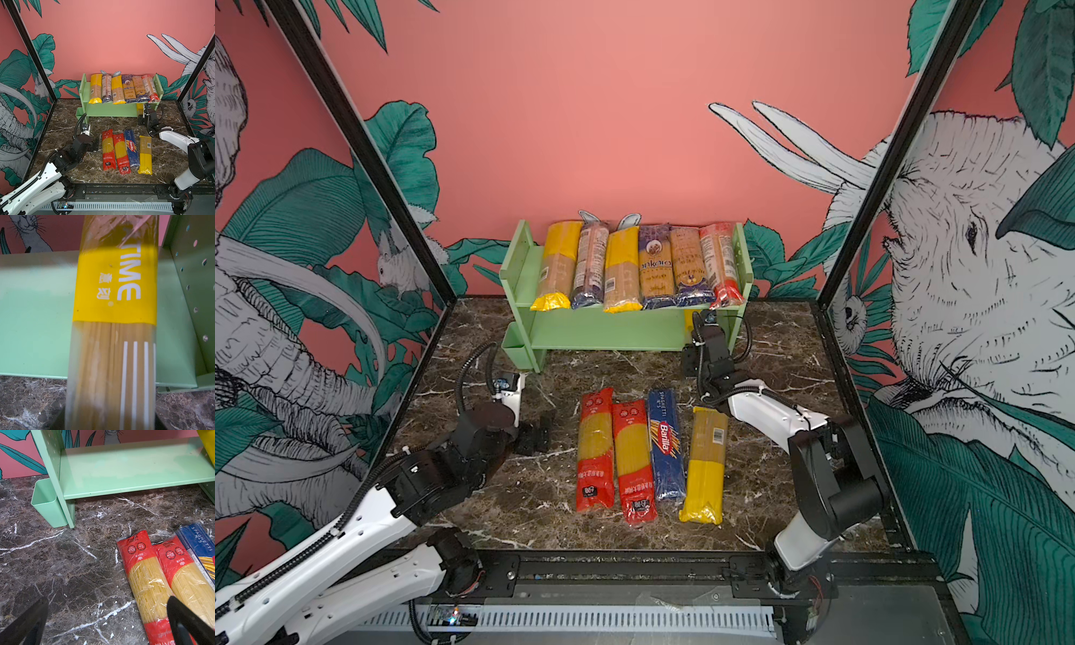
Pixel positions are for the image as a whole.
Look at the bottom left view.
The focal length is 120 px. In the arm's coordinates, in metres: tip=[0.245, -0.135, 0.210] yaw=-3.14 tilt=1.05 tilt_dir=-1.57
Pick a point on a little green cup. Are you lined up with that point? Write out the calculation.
Little green cup: at (48, 504)
Spot straight below the gripper: (104, 613)
Error right in the picture ~ -0.134 m
Error up in the picture ~ 0.202 m
Picture right, in the arm's axes = (cos(yaw), sin(yaw)) = (cos(-3.14), sin(-3.14)) = (-1.000, -0.002)
Picture up, in the arm's axes = (-sin(yaw), cos(yaw)) = (0.002, -1.000)
Move = error right * picture right + error up * picture up = -0.134 * (-1.000, -0.002) + 0.202 * (0.002, -1.000) = (0.134, -0.202) m
New position = tip + move = (0.245, -0.135) + (0.134, -0.202) = (0.379, -0.337) m
Length of the move = sqrt(0.134**2 + (-0.202)**2) = 0.242 m
Lined up (within 0.02 m)? 0.242 >= 0.02, so no
